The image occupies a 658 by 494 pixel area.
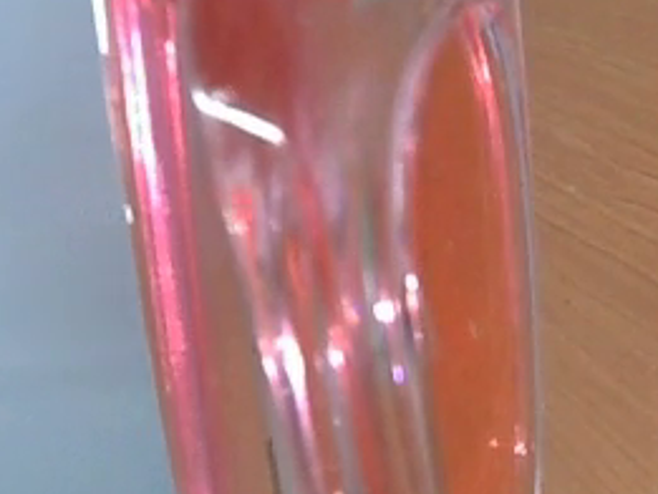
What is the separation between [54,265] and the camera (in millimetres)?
736

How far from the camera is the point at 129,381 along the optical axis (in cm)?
78.2

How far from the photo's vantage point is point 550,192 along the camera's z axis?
0.500 meters

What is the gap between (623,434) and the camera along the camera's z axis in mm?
393

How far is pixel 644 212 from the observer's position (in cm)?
42.9

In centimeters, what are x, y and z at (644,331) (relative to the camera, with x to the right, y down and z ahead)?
(13.3, 3.5, 40.3)

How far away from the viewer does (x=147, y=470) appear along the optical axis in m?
0.813

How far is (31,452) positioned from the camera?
2.558ft

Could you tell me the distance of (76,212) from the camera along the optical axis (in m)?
0.727

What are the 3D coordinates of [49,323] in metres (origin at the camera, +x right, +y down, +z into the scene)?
(-0.203, 0.058, 0.750)

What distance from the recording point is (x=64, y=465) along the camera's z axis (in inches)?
31.14

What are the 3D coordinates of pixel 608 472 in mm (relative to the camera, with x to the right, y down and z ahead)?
(116, 93, 394)
